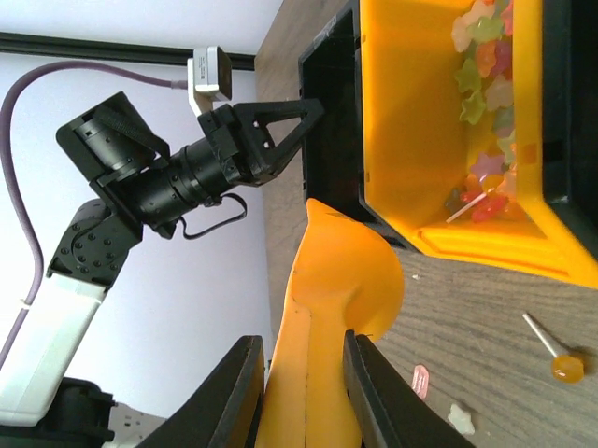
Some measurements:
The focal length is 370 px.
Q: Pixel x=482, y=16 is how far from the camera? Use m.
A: Approximately 0.220 metres.
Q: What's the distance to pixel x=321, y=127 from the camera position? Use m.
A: Around 0.341 metres.
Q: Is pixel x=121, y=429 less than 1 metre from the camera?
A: Yes
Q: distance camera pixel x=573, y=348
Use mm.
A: I'd say 198 millimetres.
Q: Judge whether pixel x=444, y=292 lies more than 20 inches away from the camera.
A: No
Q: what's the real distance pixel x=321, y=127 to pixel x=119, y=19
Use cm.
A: The distance is about 57.5 centimetres.
